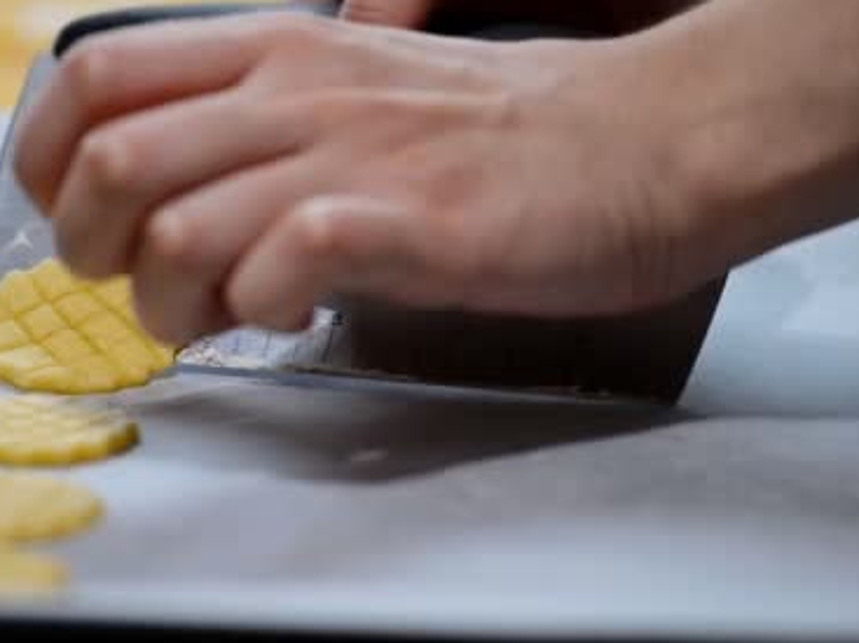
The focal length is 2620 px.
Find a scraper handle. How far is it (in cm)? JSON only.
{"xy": [305, 8], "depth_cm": 61.3}
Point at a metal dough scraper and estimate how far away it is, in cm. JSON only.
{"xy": [366, 321], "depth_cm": 55.3}
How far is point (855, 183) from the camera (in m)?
0.50
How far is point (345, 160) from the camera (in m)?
0.49
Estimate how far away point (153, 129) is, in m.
0.48
